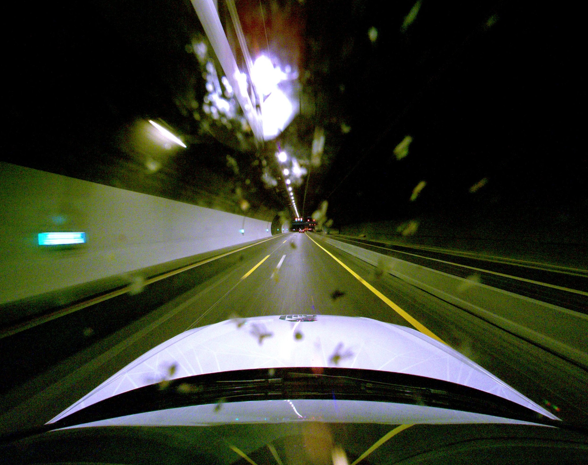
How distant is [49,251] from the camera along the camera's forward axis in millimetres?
5959

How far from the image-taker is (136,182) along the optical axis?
858 cm

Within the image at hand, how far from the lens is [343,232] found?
54.2m

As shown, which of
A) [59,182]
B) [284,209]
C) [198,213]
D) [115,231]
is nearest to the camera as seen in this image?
[59,182]

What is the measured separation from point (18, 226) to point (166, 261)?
5.65 meters

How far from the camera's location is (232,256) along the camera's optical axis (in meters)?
13.2

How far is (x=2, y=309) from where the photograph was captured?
452 cm

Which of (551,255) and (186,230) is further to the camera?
(186,230)

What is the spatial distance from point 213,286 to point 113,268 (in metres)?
4.13

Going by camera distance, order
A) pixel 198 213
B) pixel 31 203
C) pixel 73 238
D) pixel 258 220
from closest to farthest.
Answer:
1. pixel 31 203
2. pixel 73 238
3. pixel 198 213
4. pixel 258 220

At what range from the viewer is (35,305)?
4660mm

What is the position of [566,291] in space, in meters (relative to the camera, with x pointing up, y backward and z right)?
(-1.31, -5.18, 6.16)

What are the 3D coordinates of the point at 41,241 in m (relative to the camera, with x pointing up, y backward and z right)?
(-0.23, -5.81, -6.37)

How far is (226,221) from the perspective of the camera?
2032 centimetres

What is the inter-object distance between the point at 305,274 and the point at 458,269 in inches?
213

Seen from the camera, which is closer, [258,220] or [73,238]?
[73,238]

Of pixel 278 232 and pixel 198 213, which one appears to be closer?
pixel 198 213

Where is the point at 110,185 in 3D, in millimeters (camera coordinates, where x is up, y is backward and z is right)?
(1542, -7575, -6096)

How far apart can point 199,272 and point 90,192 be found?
404 cm

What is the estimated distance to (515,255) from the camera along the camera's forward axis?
10472mm

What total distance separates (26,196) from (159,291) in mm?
3749

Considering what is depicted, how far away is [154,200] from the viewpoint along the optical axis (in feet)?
32.8

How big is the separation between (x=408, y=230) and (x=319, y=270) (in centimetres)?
1654
